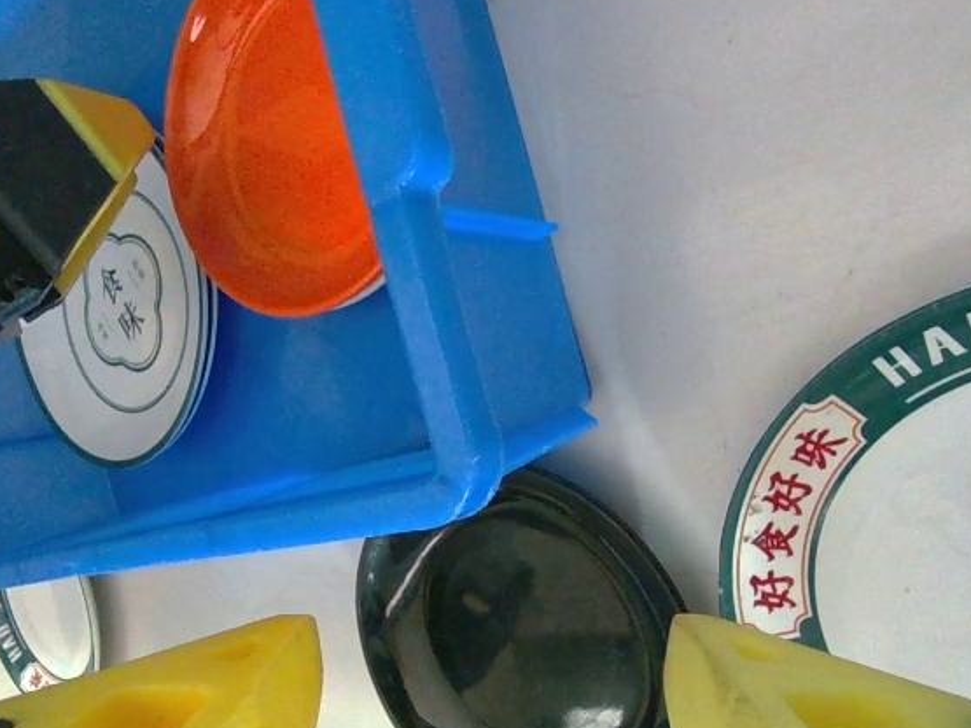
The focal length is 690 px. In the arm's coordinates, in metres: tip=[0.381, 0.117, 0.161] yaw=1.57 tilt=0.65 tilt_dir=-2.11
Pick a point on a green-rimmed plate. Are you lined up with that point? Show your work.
Green-rimmed plate: at (935, 545)
Spot straight below the gripper: (745, 454)
Offset right in the image: about 0.052 m
Offset up in the image: about -0.017 m
Image right, in the arm's axes = (cos(yaw), sin(yaw)) = (cos(1.57), sin(1.57)) = (0.001, 1.000)
Image up, in the arm's axes = (-sin(yaw), cos(yaw)) = (-1.000, 0.001)
Move = offset right * image right + offset up * image up = 0.052 * (0.001, 1.000) + (-0.017) * (-1.000, 0.001) = (0.017, 0.052) m
Target = tip + move = (0.381, 0.117) + (0.017, 0.052) = (0.398, 0.169) m
Distance to move = sqrt(0.017^2 + 0.052^2) = 0.055 m
Lined up (within 0.02 m)? 0.055 >= 0.02, so no
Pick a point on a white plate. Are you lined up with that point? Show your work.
White plate: at (123, 319)
Spot straight below the gripper: (745, 454)
Offset right in the image: about -0.312 m
Offset up in the image: about 0.035 m
Image right, in the arm's axes = (cos(yaw), sin(yaw)) = (cos(1.57), sin(1.57)) = (0.001, 1.000)
Image up, in the arm's axes = (-sin(yaw), cos(yaw)) = (-1.000, 0.001)
Move = offset right * image right + offset up * image up = -0.312 * (0.001, 1.000) + 0.035 * (-1.000, 0.001) = (-0.035, -0.312) m
Target = tip + move = (0.381, 0.117) + (-0.035, -0.312) = (0.346, -0.195) m
Distance to move = sqrt((-0.035)^2 + (-0.312)^2) = 0.314 m
Lined up (within 0.02 m)? 0.314 >= 0.02, so no
